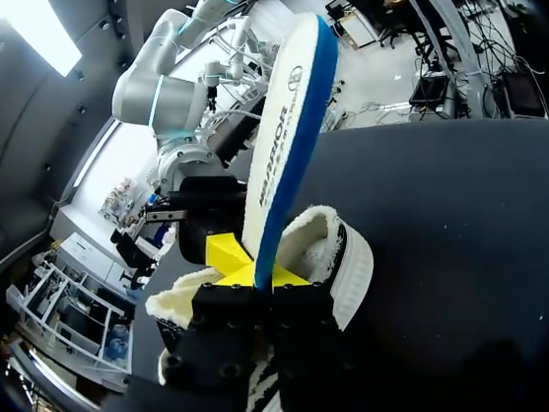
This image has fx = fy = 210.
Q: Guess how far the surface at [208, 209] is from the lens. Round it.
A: 0.2 metres.
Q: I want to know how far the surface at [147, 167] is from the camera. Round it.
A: 3.6 metres.
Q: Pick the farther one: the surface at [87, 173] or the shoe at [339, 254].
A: The surface at [87, 173].
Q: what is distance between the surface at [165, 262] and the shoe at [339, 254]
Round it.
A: 0.6 metres.
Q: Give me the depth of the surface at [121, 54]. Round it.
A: 2.3 metres.
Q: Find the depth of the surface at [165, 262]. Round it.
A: 0.6 metres.
